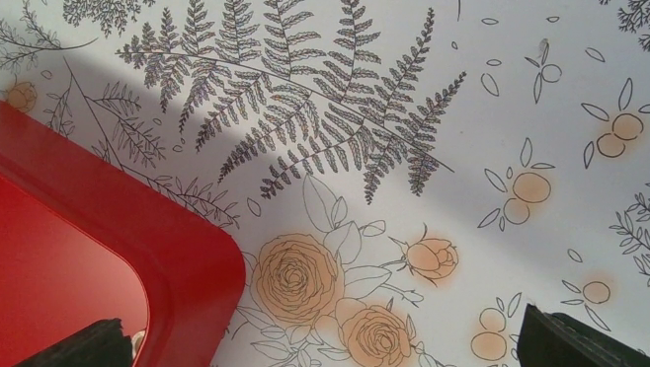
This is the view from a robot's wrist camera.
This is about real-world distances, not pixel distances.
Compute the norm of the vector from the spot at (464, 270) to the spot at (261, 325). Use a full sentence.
The real-world distance between the spot at (464, 270) and the spot at (261, 325) is approximately 8.9 cm.
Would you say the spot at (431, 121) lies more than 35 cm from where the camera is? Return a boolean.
False
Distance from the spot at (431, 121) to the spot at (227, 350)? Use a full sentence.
As the crow flies, the spot at (227, 350) to the spot at (431, 121) is 13.3 cm.
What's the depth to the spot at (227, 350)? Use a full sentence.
The estimated depth of the spot at (227, 350) from the camera is 18.9 cm.
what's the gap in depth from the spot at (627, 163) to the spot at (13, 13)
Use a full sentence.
The depth offset of the spot at (13, 13) relative to the spot at (627, 163) is 7.4 cm.
